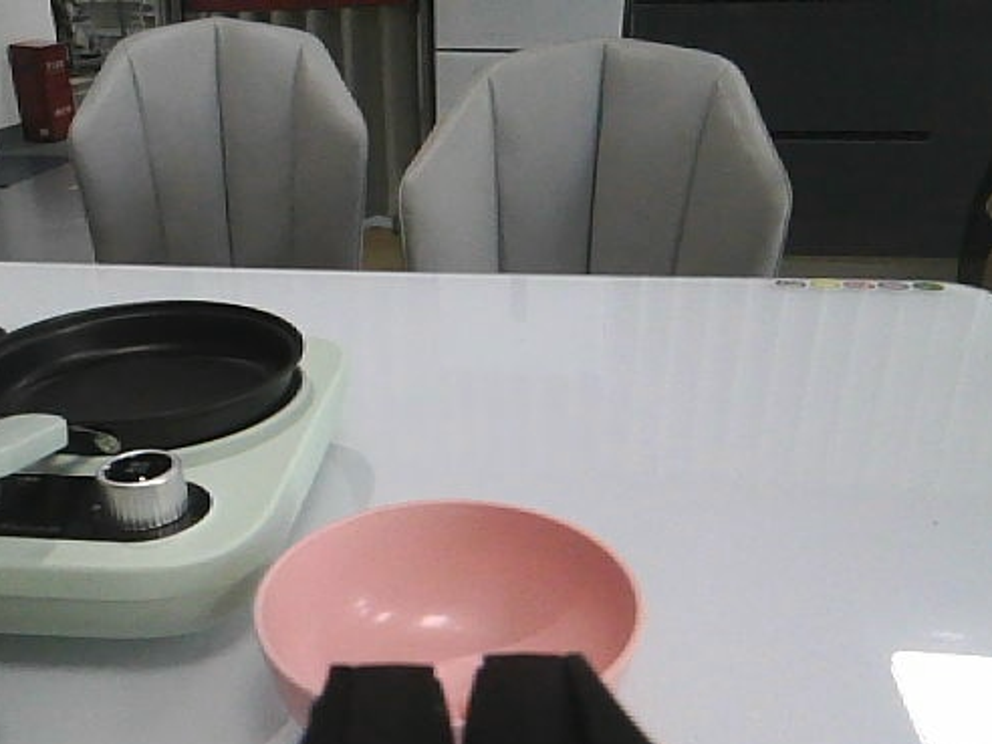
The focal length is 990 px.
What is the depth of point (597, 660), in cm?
34.0
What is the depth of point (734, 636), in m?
0.41
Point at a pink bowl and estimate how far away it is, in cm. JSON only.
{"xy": [428, 583], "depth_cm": 39.6}
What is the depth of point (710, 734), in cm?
36.0
